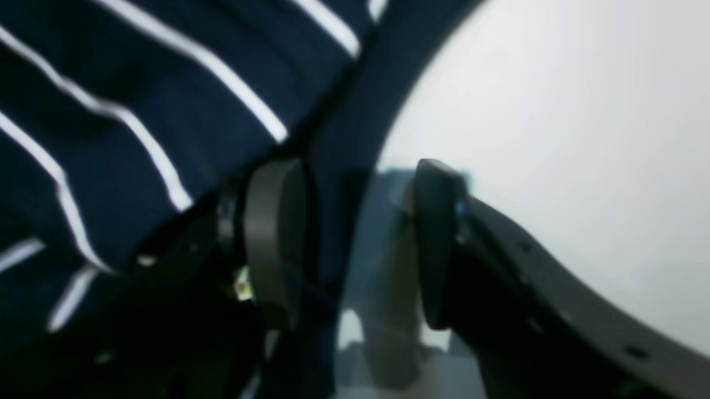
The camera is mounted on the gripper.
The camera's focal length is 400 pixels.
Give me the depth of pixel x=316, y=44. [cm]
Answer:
12.7 cm.
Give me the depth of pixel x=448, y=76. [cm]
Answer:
13.1 cm.
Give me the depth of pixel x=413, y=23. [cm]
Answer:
12.8 cm.
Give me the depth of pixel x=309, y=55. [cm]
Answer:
12.7 cm.
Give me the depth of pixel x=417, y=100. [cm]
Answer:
13.2 cm.
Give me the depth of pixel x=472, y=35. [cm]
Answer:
12.8 cm.
